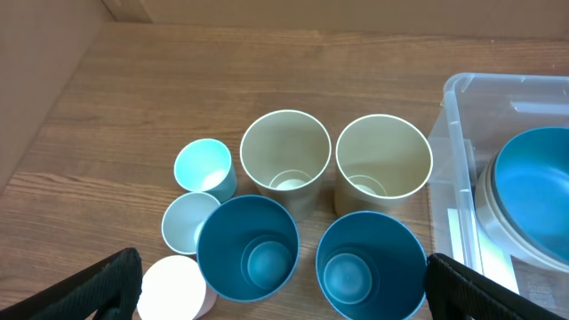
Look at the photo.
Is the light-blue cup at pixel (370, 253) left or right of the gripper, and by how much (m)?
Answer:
0.10 m right.
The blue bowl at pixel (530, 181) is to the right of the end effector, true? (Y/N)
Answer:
Y.
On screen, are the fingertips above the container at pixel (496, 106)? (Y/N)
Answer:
N.
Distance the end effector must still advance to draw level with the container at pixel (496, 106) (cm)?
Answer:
Roughly 30 cm.
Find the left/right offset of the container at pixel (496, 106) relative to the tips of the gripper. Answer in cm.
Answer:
28 cm right.
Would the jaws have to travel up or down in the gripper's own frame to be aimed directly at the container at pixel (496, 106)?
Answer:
Down.
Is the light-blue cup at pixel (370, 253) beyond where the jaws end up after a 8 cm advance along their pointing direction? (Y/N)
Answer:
Y.
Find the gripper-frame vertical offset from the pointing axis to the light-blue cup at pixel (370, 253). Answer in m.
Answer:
0.18 m down.
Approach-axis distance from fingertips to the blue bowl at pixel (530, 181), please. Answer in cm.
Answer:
Roughly 26 cm.
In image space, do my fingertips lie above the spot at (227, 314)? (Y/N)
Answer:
Y.
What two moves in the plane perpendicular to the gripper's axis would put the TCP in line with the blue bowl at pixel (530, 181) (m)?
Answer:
0.33 m right / 0.12 m down.
